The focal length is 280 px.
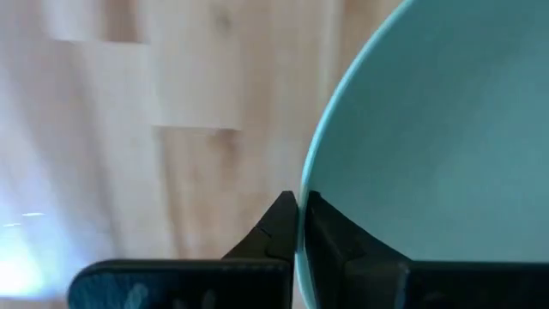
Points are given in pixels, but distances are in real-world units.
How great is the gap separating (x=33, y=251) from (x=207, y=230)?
126 millimetres

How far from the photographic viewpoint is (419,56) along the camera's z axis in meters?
0.104

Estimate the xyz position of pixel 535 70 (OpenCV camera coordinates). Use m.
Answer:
(0.110, -0.037, 0.117)

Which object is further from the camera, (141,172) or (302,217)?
(141,172)

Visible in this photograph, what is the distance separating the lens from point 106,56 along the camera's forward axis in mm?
133

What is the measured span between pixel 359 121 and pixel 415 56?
3.1cm

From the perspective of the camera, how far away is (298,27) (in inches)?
4.78

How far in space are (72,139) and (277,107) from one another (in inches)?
4.53

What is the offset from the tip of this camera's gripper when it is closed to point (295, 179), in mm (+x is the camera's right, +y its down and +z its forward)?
(0, -7, 42)

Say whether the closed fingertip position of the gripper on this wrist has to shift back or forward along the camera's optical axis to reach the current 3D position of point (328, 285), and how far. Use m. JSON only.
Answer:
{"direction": "back", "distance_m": 0.040}

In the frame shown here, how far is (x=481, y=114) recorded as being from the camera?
0.127m

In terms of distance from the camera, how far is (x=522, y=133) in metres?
0.131

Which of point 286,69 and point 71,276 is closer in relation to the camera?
point 286,69

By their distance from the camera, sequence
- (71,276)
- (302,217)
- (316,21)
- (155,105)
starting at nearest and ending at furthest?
(302,217)
(316,21)
(155,105)
(71,276)

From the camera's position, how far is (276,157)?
147 millimetres

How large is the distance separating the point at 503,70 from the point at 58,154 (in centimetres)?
22.7

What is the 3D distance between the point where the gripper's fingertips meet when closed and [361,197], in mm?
31

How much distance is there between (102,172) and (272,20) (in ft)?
0.414

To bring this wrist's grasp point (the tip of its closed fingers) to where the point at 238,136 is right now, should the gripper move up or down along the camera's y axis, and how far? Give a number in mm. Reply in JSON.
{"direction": "up", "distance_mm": 29}

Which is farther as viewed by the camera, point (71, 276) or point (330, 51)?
point (71, 276)

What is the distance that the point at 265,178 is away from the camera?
0.500 ft

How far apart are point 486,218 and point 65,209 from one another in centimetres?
24.5

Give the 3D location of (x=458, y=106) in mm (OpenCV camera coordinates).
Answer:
(82, -22, 123)

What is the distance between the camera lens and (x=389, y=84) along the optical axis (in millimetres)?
105

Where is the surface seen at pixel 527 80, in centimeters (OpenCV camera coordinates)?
(10.9, -3.3, 11.9)

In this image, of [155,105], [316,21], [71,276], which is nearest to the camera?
[316,21]

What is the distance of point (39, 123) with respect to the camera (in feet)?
0.489
